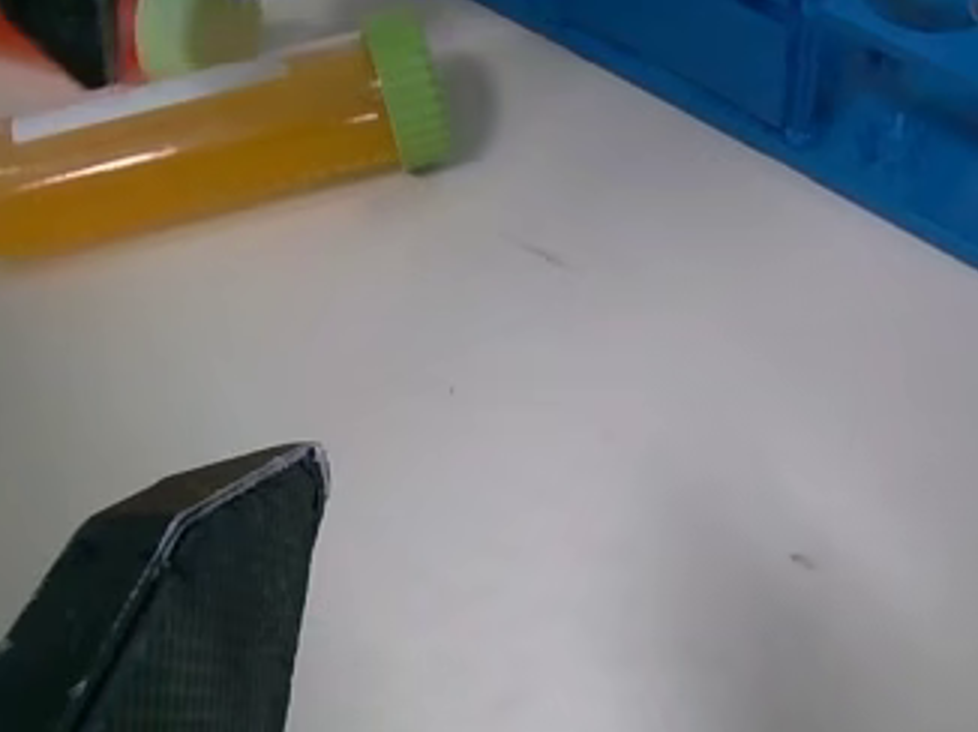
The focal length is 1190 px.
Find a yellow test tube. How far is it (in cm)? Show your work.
Location: (157, 157)
Edges: (135, 87), (171, 224)
Size in the image = √((171 − 135)² + (224 − 87)²) = 142 px
Actual size ≈ 2.8 cm
Distance = focal length × actual size ÷ size in the image = 1190 × 2.8 ÷ 142 = 23.5 cm
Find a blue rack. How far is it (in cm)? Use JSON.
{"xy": [844, 10], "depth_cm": 23.6}
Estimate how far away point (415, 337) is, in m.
0.241
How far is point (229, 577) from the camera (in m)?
0.079
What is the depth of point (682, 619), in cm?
20.5
